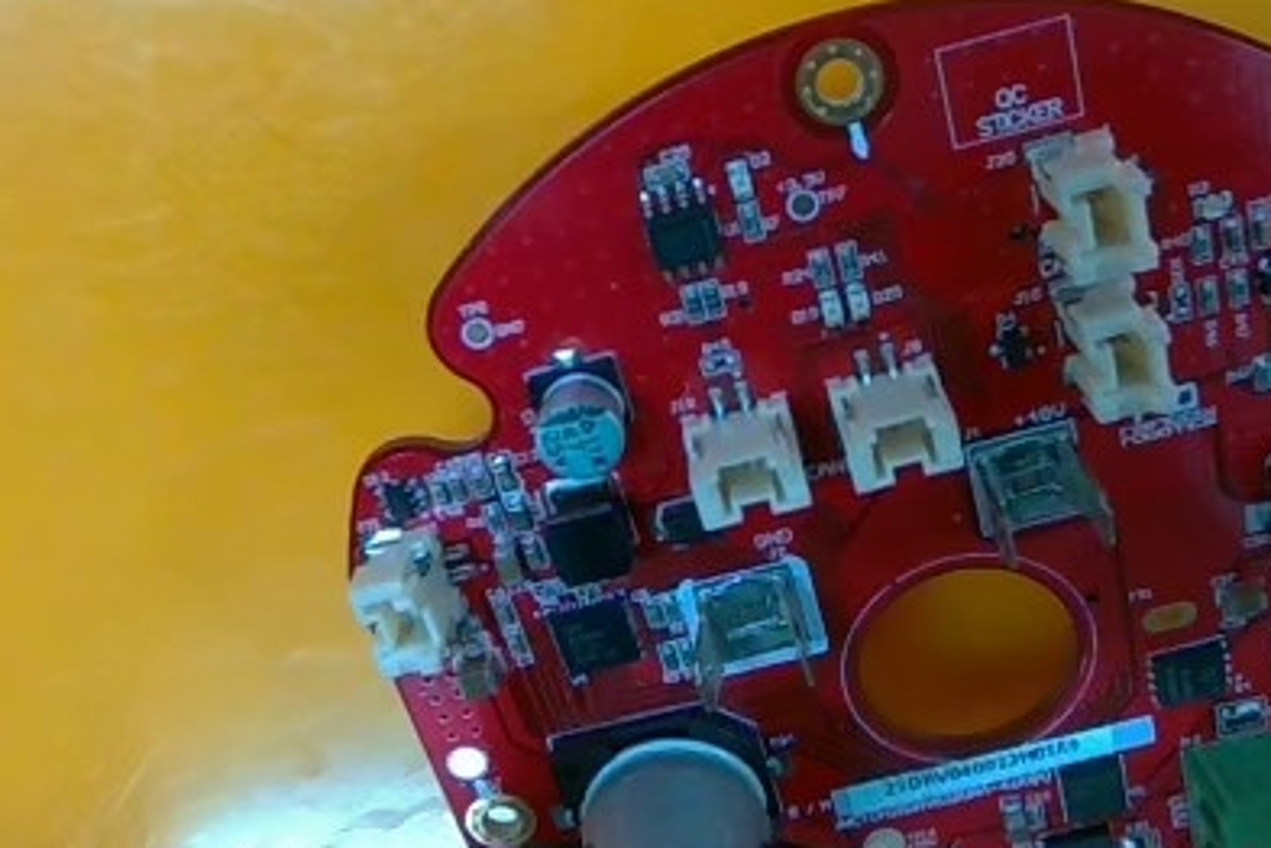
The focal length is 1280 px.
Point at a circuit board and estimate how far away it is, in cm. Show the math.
Position in the image: (732, 370)
Edges: (374, 457), (1269, 500)
Apparent size = sqrt((1269 - 374)^2 + (500 - 457)^2) = 896 px
Physical size: about 8.0 cm
Distance = focal length * physical size / apparent size = 1280 * 8.0 / 896 = 11.4 cm
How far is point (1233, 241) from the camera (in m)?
0.107
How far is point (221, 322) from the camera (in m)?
0.117
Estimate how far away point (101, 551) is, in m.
0.123
